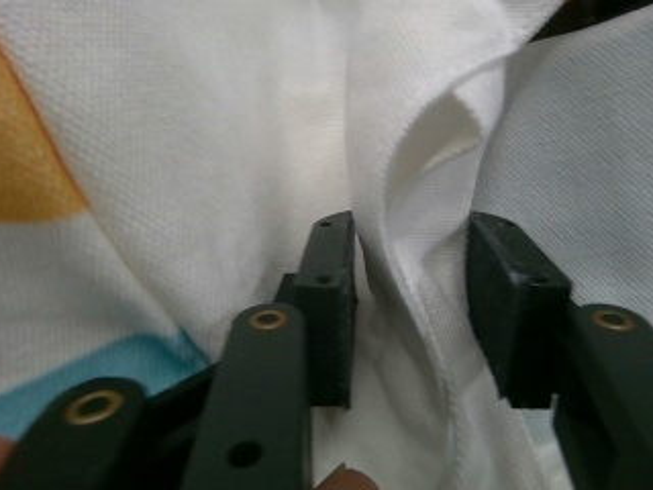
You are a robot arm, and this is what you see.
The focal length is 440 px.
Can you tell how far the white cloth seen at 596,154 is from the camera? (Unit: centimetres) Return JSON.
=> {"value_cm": 12}
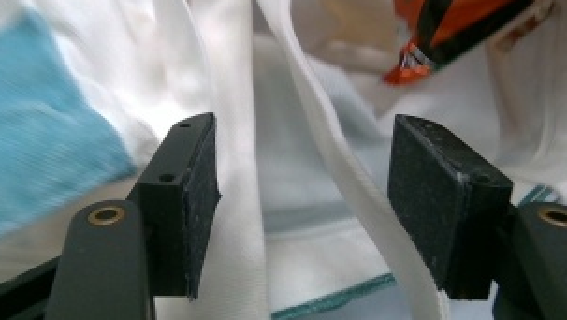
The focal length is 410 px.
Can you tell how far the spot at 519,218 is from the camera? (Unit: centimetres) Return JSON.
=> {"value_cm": 7}
